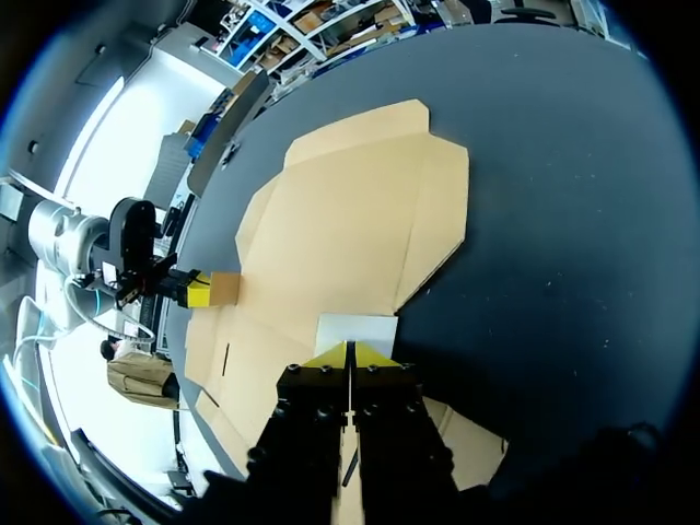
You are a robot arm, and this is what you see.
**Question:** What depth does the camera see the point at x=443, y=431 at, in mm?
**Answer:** approx. 86 millimeters

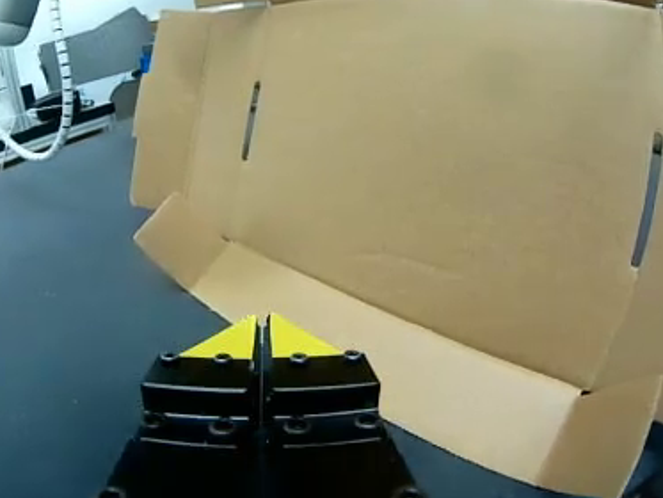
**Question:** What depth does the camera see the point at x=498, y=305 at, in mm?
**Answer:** approx. 127 millimeters

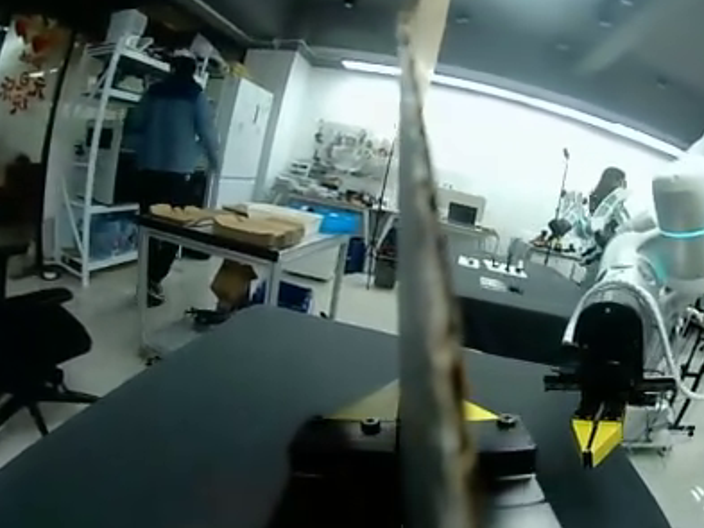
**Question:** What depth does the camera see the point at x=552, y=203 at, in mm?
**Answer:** approx. 4317 millimeters

